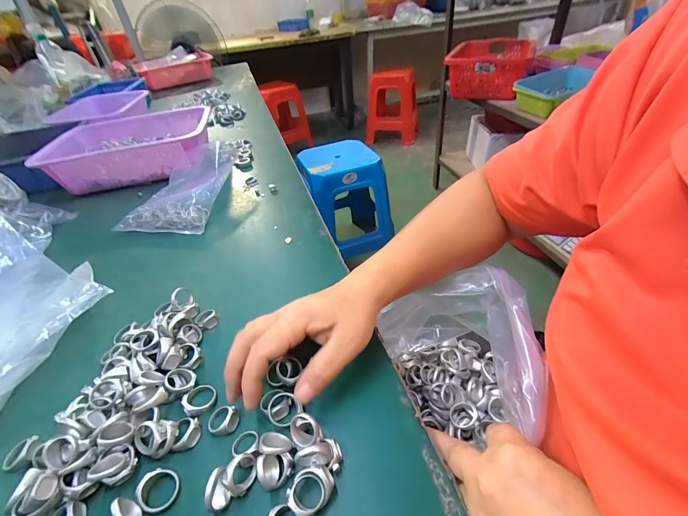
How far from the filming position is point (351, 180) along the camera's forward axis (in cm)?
118.1

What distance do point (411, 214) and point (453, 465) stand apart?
1692 millimetres

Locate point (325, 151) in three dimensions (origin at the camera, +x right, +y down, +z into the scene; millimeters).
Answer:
(-73, -431, 1309)

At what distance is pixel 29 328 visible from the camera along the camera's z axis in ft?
1.04

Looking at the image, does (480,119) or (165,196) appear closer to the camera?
(165,196)

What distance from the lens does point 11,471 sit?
24.6 cm

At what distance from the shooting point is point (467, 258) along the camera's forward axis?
326mm

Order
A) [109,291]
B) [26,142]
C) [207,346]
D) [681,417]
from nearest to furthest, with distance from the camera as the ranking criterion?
1. [681,417]
2. [207,346]
3. [109,291]
4. [26,142]

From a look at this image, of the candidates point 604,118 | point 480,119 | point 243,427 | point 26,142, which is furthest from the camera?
point 480,119

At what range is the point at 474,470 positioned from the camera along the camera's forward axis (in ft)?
0.65

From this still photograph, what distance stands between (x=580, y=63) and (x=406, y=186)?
916mm

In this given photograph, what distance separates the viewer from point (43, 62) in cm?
137.1

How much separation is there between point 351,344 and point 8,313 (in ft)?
1.38

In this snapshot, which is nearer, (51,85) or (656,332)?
(656,332)

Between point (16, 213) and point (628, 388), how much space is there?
0.75 metres

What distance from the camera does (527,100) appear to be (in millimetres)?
1038

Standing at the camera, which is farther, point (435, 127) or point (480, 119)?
point (435, 127)

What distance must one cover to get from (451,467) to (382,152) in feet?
7.05

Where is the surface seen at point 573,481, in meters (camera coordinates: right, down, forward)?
(0.121, 0.118, 0.171)

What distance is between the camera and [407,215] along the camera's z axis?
1.81 m

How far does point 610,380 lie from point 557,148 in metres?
0.16

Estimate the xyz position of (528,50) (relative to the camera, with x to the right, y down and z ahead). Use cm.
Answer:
(68.1, -76.7, 119.7)

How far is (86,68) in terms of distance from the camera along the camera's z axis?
1.35 meters
